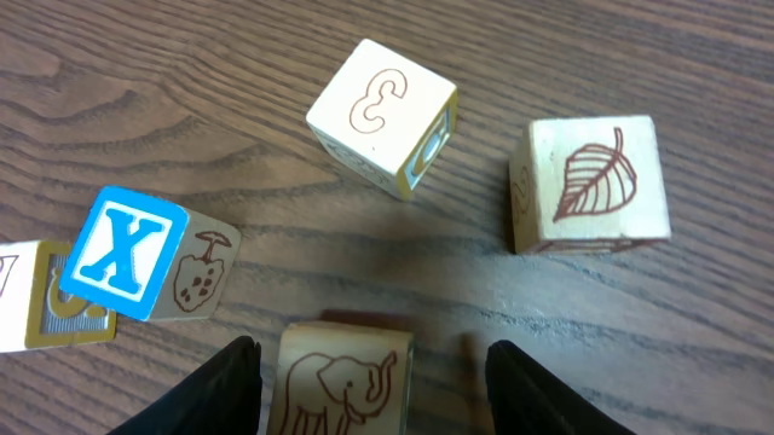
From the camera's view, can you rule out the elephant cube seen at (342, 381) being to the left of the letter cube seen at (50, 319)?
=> Yes.
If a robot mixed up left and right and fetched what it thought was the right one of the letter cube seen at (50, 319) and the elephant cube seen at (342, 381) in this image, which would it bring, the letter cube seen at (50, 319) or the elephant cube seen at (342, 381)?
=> The letter cube.
